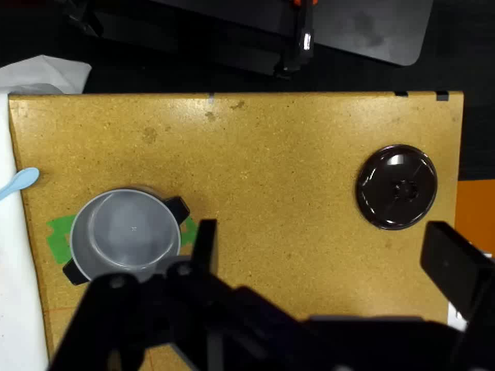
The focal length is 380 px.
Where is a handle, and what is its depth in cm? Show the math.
Position in the image: (175, 204)
Edges: (170, 198), (185, 219)
Size in pixels = √((185 − 170)² + (219 − 198)²) = 26 px
Actual size ≈ 3.1 cm
Depth = focal length × actual size / size in pixels = 380 × 3.1 / 26 = 45.3 cm
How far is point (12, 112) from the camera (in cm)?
45.4
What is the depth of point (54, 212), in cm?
48.2
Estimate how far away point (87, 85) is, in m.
1.17
